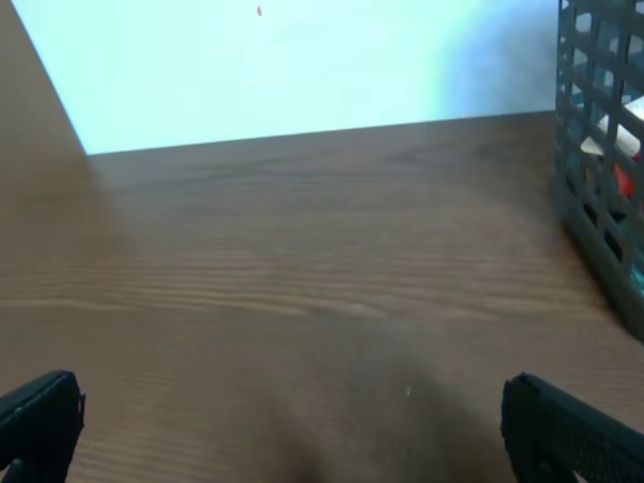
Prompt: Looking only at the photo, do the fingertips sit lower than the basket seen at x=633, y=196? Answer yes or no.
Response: Yes.

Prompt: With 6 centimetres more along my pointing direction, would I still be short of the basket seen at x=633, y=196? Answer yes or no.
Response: Yes.

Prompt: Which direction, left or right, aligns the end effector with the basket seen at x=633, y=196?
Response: right

